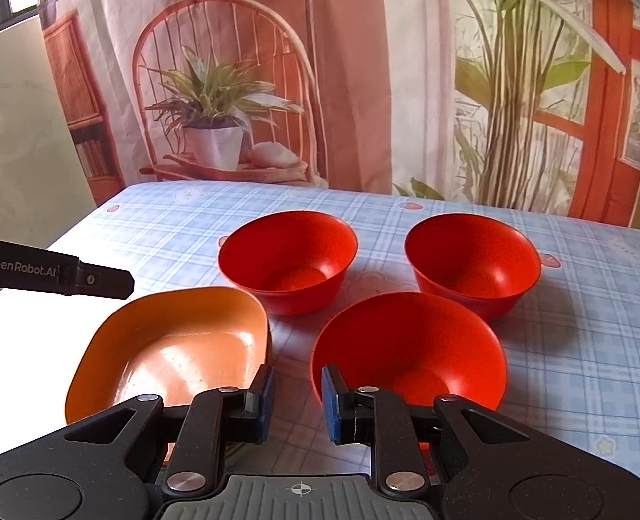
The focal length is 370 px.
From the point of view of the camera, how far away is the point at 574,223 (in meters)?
0.414

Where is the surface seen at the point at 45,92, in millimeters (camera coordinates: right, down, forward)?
(-819, -532, 821)

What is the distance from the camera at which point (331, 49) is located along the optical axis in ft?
1.605

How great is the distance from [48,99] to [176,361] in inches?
42.32

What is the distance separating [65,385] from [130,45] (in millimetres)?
666

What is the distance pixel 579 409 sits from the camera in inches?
8.29

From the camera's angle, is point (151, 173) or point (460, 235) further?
point (151, 173)

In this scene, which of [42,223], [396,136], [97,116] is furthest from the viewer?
[42,223]

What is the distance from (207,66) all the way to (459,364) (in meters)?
0.606

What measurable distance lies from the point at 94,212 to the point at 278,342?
1.518 feet

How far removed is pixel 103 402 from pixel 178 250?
0.223 meters

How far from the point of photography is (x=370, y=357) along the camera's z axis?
25.5cm

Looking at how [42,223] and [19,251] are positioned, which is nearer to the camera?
[19,251]

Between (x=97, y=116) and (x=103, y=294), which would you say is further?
(x=97, y=116)

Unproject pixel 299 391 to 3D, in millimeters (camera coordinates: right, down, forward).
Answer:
(-14, 95, 257)

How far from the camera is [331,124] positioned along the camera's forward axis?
1.884 feet

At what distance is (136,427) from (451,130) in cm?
53.6

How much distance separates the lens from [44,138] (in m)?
0.884

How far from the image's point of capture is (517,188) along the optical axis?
1.640ft

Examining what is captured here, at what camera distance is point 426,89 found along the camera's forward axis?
1.569 ft

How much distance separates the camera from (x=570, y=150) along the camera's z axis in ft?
1.371

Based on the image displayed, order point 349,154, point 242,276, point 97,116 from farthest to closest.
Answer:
point 97,116 > point 349,154 > point 242,276

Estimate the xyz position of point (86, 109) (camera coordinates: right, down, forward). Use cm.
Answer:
(-58.2, -39.6, 75.8)
